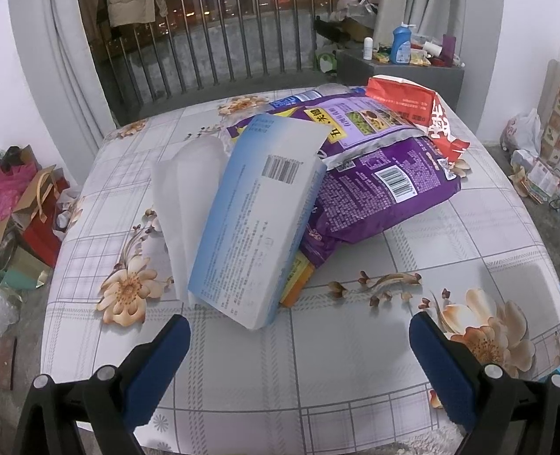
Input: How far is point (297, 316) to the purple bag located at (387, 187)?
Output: 13.1 centimeters
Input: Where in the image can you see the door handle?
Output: I'd need a view that shows the door handle, and this one doesn't.
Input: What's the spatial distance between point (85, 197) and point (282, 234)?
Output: 39.8 centimeters
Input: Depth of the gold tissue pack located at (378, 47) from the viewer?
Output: This image doesn't seem to have a gold tissue pack in it.
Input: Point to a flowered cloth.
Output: (342, 358)
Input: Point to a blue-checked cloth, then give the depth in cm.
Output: I can't answer that: there isn't a blue-checked cloth in the photo.
